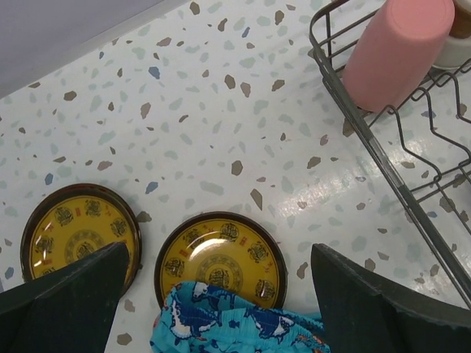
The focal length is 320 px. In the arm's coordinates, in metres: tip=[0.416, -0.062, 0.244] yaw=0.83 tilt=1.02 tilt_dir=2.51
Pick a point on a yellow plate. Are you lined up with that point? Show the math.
Yellow plate: pixel (222, 249)
Spot straight below the gripper: (258, 249)
Offset right in the picture ≈ -0.042 m
Offset up in the picture ≈ 0.000 m
Picture right, in the arm's axes = (cos(yaw), sin(yaw)) = (cos(0.83), sin(0.83)) = (0.675, 0.738)
Picture up, in the arm's axes = (-sin(yaw), cos(yaw)) = (-0.738, 0.675)
Move = offset right · picture right + offset up · picture up = -0.042 · (0.675, 0.738) + 0.000 · (-0.738, 0.675) = (-0.028, -0.031) m
New position = tip + move = (0.416, -0.062) + (-0.028, -0.031) = (0.388, -0.093) m
Length of the move = √((-0.028)² + (-0.031)²) = 0.042 m
Lined up (within 0.02 m)? 0.042 ≥ 0.02, so no
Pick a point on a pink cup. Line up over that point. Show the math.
Pink cup: pixel (403, 40)
Spot straight below the gripper: (258, 249)
Offset right in the picture ≈ 0.128 m
Offset up in the picture ≈ 0.164 m
Picture right, in the arm's axes = (cos(yaw), sin(yaw)) = (cos(0.83), sin(0.83)) = (0.675, 0.738)
Picture up, in the arm's axes = (-sin(yaw), cos(yaw)) = (-0.738, 0.675)
Move = offset right · picture right + offset up · picture up = 0.128 · (0.675, 0.738) + 0.164 · (-0.738, 0.675) = (-0.035, 0.205) m
New position = tip + move = (0.416, -0.062) + (-0.035, 0.205) = (0.381, 0.143) m
Length of the move = √((-0.035)² + 0.205²) = 0.208 m
Lined up already (within 0.02 m)? 0.208 ≥ 0.02, so no
